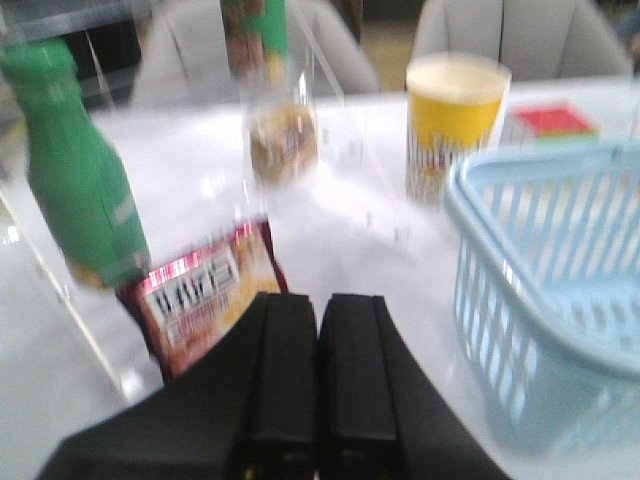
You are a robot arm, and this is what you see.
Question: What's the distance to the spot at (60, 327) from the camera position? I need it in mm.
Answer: 520 mm

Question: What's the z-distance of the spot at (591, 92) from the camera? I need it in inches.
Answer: 36.5 in

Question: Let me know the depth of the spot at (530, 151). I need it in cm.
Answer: 42.4 cm

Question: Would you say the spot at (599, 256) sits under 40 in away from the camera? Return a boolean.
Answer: True

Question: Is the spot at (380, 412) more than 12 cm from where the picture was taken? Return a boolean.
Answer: False

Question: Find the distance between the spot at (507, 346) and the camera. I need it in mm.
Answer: 368 mm

